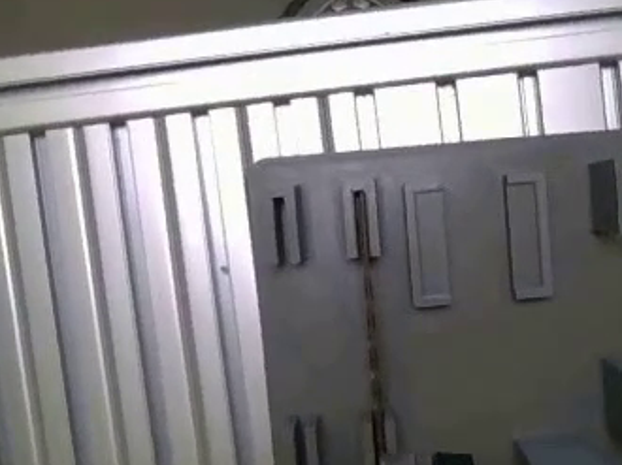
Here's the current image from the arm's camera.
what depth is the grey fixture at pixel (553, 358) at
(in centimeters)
34.6 centimeters.
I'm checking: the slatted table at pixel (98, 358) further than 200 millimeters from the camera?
yep
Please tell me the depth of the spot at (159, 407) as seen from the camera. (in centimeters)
It's about 37.1 centimeters away.
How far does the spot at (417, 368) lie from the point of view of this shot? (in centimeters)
About 35.1 centimeters from the camera.
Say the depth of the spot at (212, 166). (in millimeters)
Around 366 millimeters.
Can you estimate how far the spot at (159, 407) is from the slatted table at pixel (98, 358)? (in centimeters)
That's roughly 3.8 centimeters.
